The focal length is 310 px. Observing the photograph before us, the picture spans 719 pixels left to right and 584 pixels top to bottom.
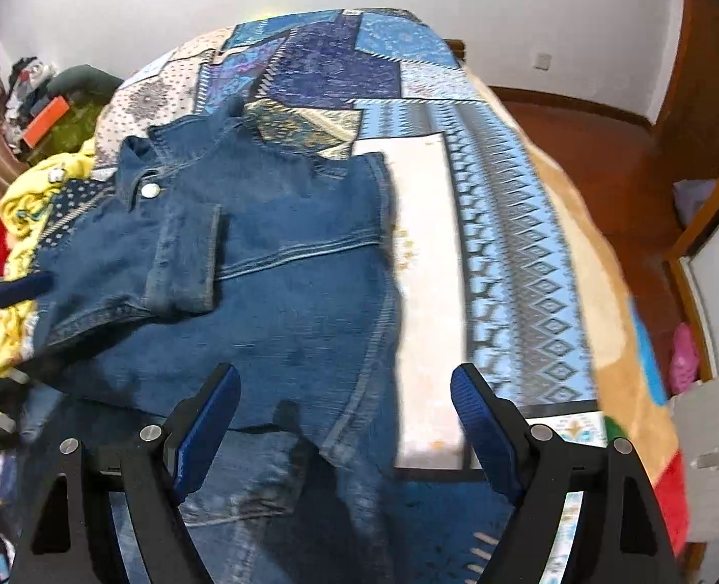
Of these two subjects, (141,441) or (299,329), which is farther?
(299,329)

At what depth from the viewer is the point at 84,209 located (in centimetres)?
34.5

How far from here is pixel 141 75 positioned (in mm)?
442

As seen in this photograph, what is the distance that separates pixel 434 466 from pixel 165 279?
0.198 meters

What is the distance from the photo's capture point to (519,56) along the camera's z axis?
3.313ft

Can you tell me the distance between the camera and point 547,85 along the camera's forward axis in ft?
3.662

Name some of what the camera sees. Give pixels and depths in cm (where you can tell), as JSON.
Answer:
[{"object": "silver metal button", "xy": [149, 191], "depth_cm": 25.3}, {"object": "patchwork blue bedspread", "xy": [506, 237], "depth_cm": 20.3}, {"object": "crumpled yellow garment", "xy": [22, 206]}, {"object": "brown wooden floor", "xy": [608, 155]}]

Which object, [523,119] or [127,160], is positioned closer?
[127,160]

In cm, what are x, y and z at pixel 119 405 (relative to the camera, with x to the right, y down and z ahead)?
(-16.2, 7.9, 15.8)

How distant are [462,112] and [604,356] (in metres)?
0.320

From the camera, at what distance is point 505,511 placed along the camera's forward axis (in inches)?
4.64

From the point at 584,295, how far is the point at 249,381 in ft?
0.716

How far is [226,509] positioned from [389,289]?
151 millimetres

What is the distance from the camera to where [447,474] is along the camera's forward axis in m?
0.137

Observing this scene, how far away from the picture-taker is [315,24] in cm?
41.2

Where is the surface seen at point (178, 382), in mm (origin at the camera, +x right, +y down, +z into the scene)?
(-111, 57, 167)

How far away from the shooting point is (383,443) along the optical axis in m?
0.141

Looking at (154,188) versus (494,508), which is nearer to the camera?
(494,508)
